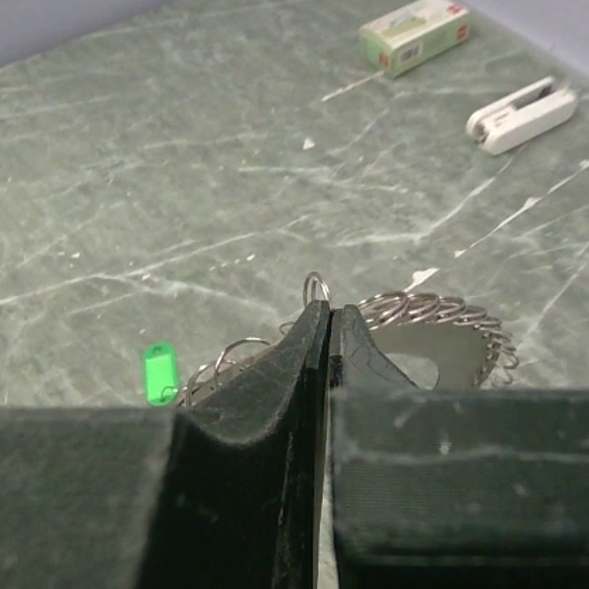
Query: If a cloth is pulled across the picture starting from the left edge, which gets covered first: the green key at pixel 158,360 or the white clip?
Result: the green key
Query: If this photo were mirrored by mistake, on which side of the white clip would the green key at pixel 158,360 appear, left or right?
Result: right
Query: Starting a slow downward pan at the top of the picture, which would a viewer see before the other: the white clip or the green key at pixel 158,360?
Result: the white clip
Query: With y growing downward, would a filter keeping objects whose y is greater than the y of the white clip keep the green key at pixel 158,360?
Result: yes
